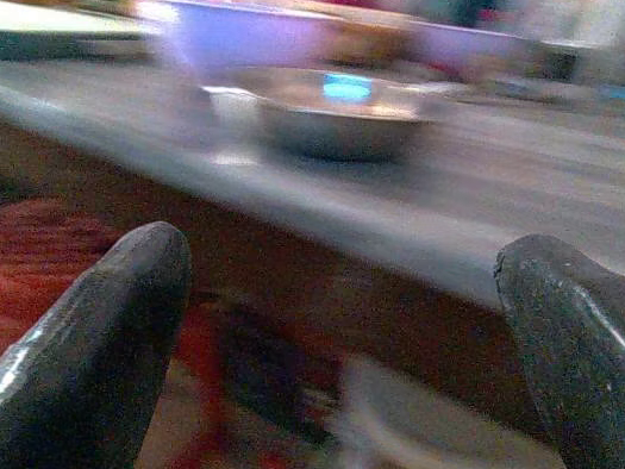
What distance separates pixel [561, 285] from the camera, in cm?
7.7
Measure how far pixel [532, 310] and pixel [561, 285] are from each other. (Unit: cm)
1.1
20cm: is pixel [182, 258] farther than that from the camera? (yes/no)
no
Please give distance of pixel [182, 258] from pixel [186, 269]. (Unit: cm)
0.4
